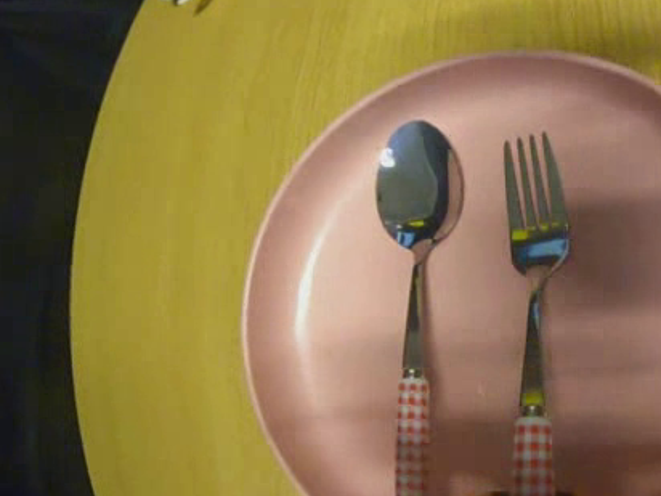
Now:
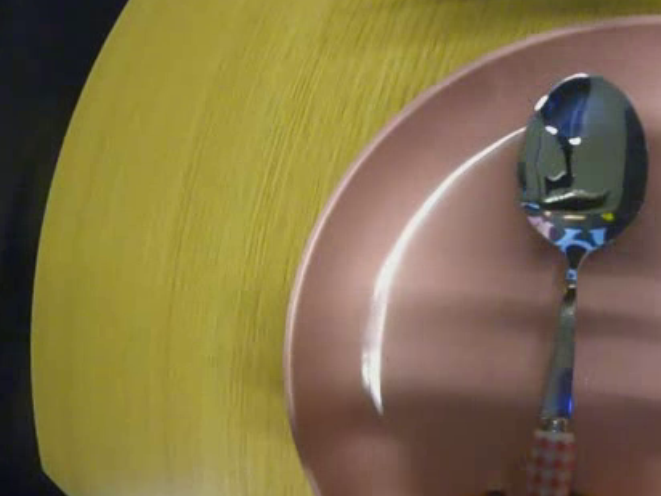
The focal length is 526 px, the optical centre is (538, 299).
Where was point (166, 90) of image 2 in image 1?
[142, 196]
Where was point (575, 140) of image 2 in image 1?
[400, 175]
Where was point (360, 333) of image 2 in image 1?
[302, 344]
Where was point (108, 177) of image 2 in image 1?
[113, 274]
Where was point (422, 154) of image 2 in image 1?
[312, 206]
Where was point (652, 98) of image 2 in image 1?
[459, 123]
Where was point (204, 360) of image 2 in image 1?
[212, 399]
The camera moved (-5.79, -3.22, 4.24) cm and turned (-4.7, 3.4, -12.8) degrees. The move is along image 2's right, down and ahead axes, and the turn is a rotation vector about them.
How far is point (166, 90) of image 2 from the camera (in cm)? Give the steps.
Match in image 1: (142, 196)
Lens distortion: too large to triangulate
Depth by eye ≈ 23.8 cm
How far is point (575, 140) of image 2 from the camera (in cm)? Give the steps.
Match in image 1: (400, 175)
Lens distortion: too large to triangulate
Depth by eye ≈ 13.9 cm
